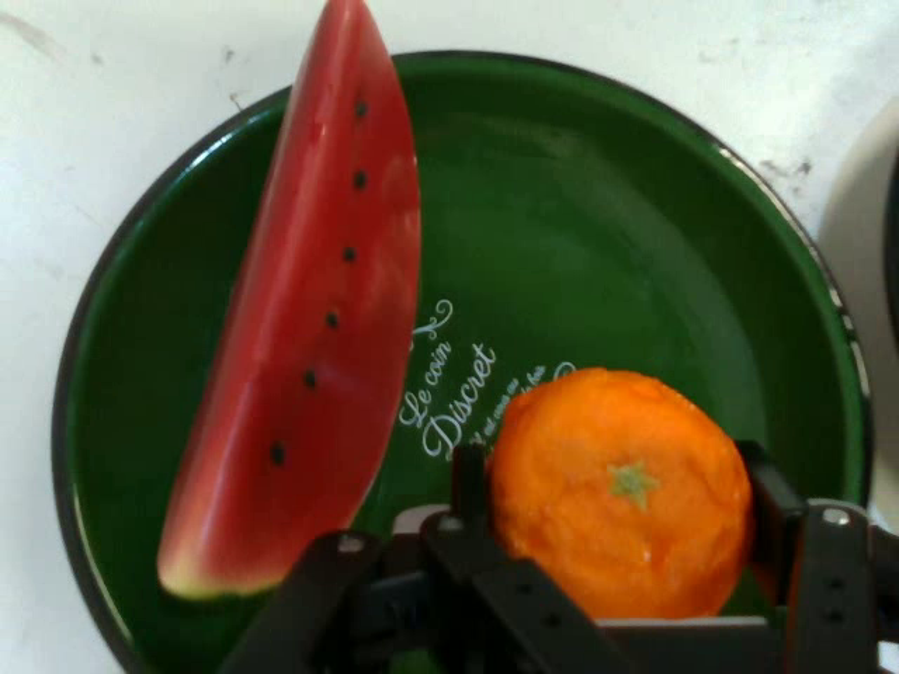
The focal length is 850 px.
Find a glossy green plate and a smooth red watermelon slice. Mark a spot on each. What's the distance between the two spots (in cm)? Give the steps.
Glossy green plate: at (631, 211), depth ≈ 27.6 cm
Smooth red watermelon slice: at (311, 351), depth ≈ 20.8 cm
Difference across the image ≈ 10.3 cm
Depth difference = 27.6 - 20.8 = 6.8 cm
Straight-line distance = √(difference across the image² + depth difference²) = √(10.3² + 6.8²) = 12.3 cm
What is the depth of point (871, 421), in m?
0.234
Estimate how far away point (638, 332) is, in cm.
27.0
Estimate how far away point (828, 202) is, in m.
0.291
